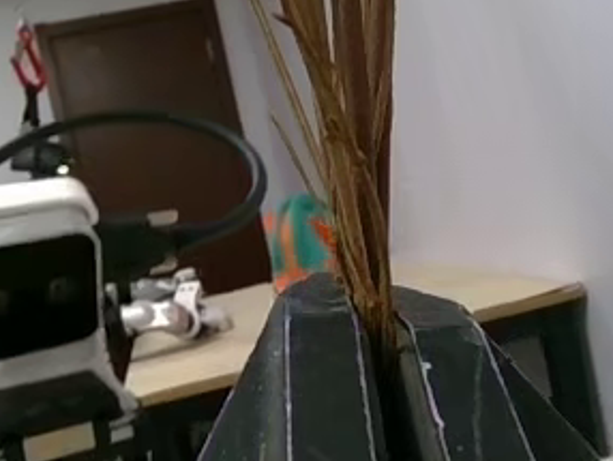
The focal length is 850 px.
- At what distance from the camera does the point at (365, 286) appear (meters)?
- Depth: 0.082 meters.
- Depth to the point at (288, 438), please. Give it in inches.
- Estimated at 2.5 inches.
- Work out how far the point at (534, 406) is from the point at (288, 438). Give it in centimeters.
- Around 2.1 centimeters, point to point.
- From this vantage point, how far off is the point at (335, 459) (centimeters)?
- About 6.3 centimeters.
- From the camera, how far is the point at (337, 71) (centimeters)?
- About 7.8 centimeters from the camera.
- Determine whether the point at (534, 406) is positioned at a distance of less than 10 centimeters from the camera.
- Yes.
